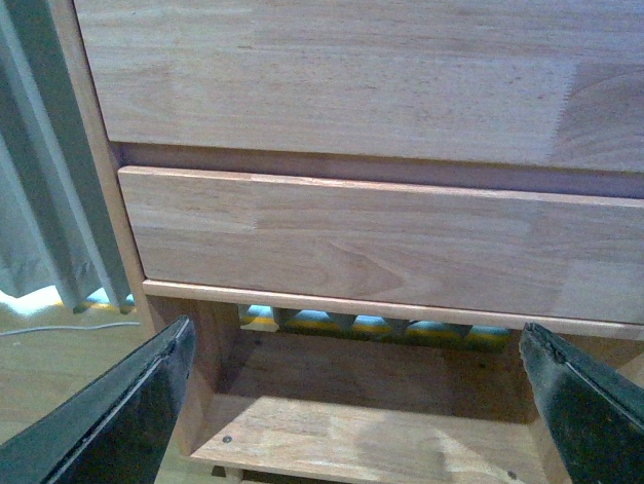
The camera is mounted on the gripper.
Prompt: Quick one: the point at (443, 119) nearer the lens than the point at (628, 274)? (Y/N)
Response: Y

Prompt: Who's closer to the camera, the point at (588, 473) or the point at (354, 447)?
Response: The point at (588, 473)

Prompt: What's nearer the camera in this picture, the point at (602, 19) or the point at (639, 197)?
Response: The point at (602, 19)

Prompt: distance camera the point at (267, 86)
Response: 336 mm

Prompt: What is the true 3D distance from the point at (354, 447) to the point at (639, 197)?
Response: 536 mm

